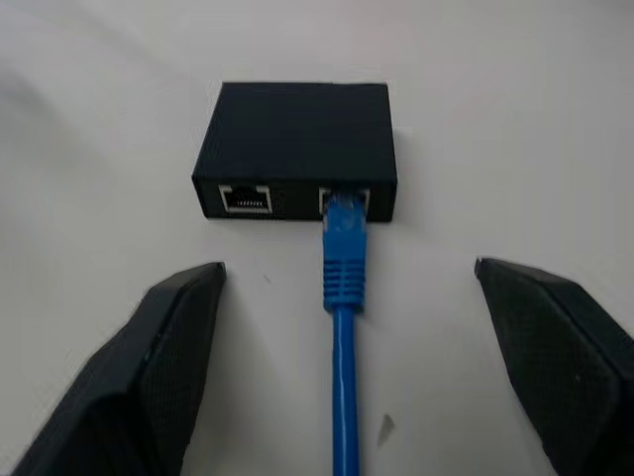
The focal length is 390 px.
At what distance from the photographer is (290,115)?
4.82 inches

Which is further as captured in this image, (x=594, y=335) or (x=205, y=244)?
(x=205, y=244)

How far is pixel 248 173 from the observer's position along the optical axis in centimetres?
10.7

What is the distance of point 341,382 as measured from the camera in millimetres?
88

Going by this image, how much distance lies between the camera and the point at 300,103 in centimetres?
12.6

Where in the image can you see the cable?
[344, 297]

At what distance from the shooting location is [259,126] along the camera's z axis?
0.391 feet

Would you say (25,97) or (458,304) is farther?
(25,97)

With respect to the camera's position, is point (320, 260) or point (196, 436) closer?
point (196, 436)

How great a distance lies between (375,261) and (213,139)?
0.059 metres

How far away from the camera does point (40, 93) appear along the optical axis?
16.0 centimetres

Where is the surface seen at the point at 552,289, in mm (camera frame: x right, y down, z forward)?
(44, 9, 72)

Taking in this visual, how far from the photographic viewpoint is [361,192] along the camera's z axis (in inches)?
4.29

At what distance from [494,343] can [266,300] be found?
0.058 metres

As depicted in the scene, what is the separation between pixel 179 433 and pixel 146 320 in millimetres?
23

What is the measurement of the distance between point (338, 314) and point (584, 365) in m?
0.050

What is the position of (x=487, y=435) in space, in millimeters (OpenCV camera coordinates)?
(37, 42, 83)

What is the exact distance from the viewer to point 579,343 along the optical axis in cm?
6.2
